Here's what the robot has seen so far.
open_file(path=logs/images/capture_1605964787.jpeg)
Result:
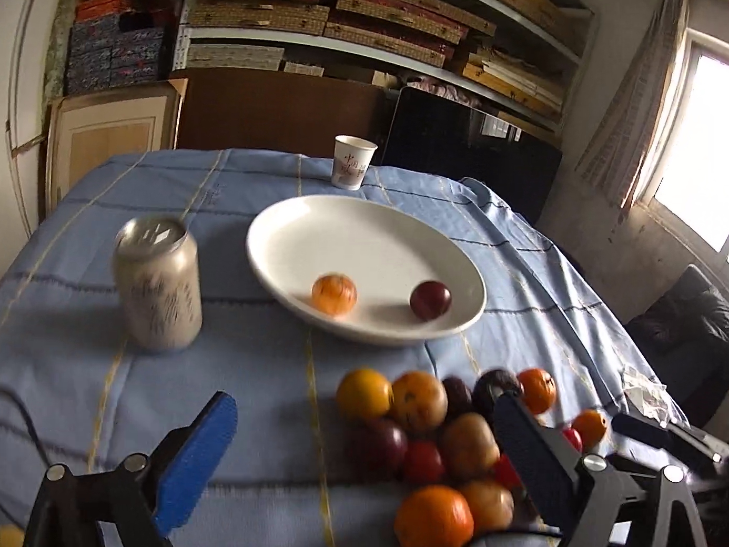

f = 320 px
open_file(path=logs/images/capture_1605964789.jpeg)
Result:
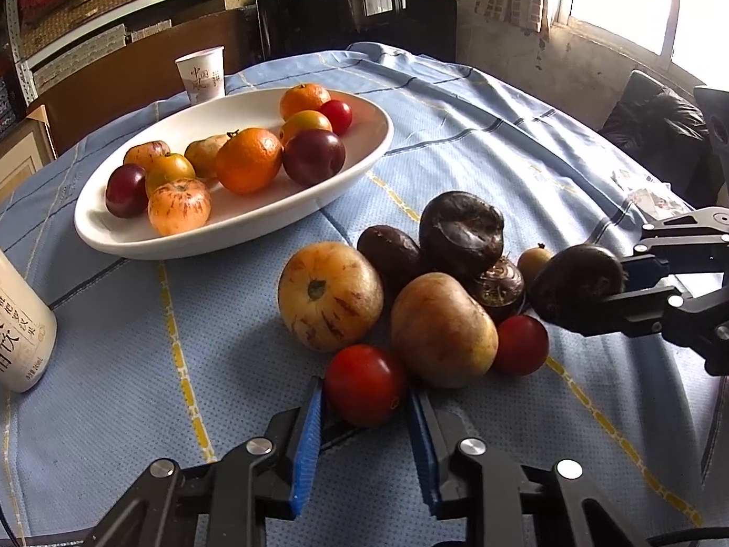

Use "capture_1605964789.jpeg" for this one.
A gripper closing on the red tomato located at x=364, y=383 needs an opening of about three centimetres.
